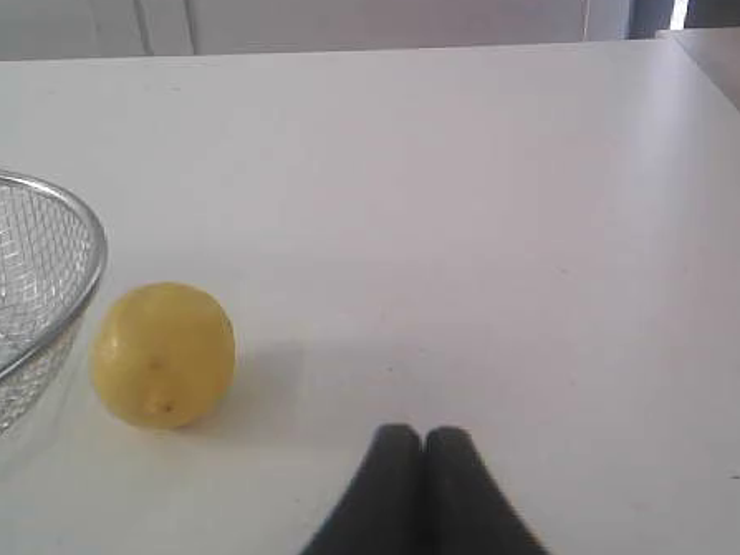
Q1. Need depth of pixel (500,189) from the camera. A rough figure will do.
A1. About 51 cm.

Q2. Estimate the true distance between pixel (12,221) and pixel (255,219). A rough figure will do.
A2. Somewhere around 14 cm.

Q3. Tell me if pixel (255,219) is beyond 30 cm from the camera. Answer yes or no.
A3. Yes

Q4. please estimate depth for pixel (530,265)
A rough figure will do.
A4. 44 cm or so.

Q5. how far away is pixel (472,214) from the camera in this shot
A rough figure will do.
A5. Roughly 49 cm.

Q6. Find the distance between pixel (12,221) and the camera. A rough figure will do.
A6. Around 41 cm.

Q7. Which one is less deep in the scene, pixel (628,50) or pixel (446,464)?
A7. Pixel (446,464), by the look of it.

